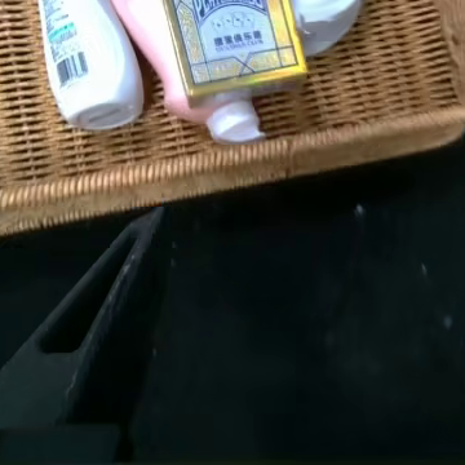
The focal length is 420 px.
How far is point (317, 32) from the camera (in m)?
0.241
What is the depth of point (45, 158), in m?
0.236
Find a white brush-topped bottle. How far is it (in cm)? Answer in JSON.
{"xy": [93, 69], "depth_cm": 20.5}
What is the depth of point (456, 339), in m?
0.263
